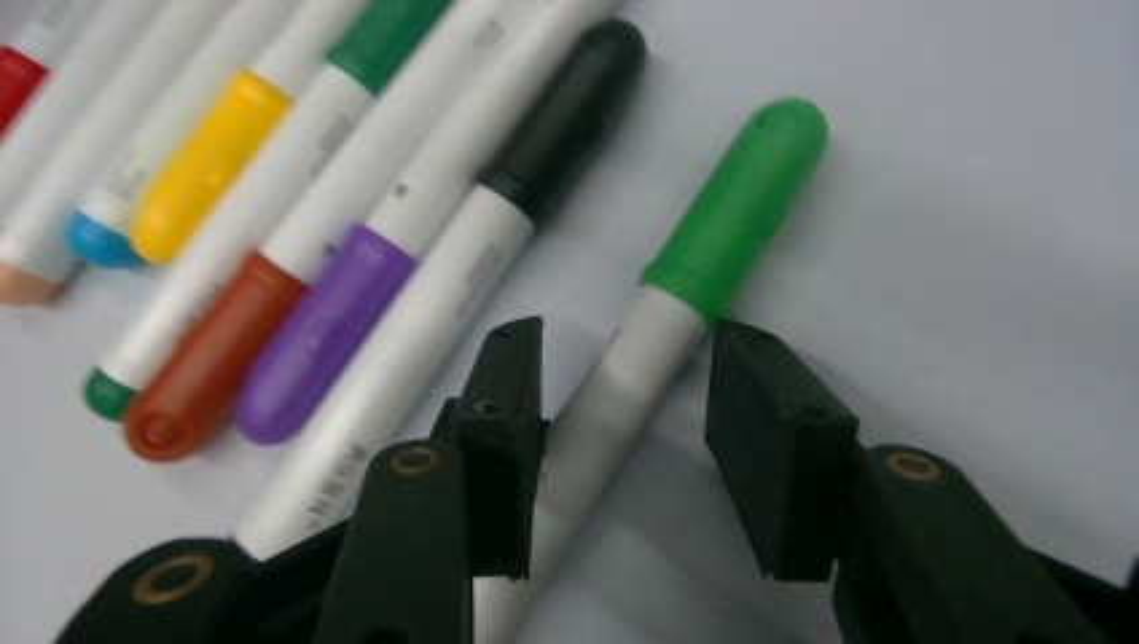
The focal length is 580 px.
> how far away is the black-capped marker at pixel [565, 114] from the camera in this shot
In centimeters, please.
11.7
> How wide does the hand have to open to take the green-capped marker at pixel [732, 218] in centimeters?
1.6
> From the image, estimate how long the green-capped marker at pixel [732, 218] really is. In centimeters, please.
4.6
